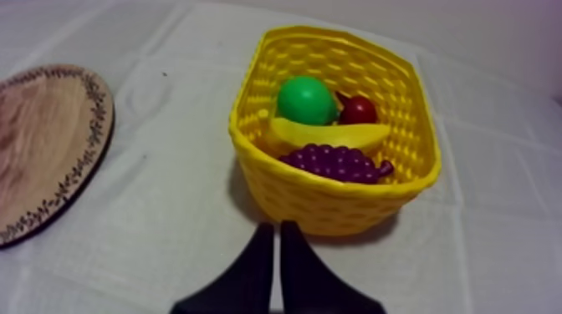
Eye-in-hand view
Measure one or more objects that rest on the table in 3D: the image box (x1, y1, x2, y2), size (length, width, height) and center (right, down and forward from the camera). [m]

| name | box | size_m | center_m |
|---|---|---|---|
| yellow basket | [229, 26, 441, 236] | [0.222, 0.183, 0.103] | [0.052, -0.030, 0.333] |

